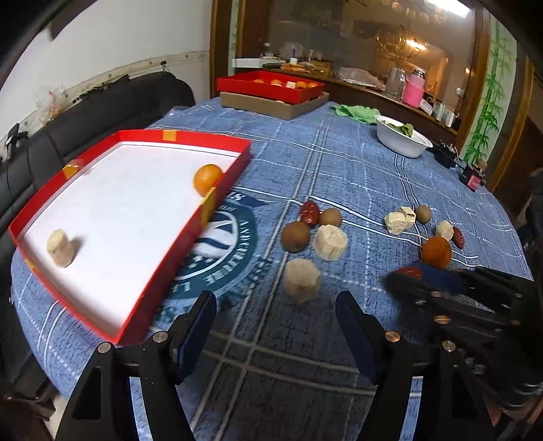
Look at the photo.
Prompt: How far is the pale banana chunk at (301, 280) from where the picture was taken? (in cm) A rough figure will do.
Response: 14cm

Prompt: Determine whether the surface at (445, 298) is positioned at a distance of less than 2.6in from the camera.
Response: no

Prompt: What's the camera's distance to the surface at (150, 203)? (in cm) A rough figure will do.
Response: 19cm

